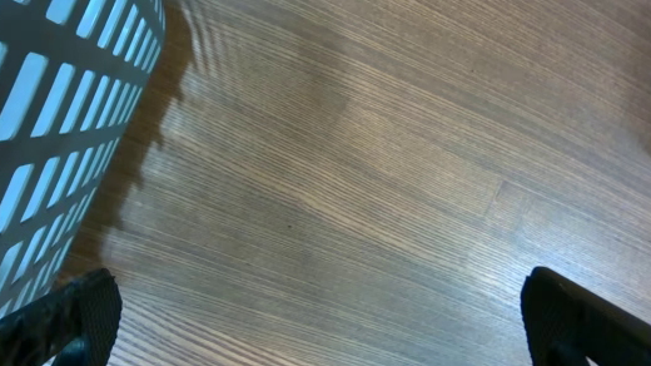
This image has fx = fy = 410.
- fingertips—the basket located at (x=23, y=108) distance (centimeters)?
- ~9.8 cm.
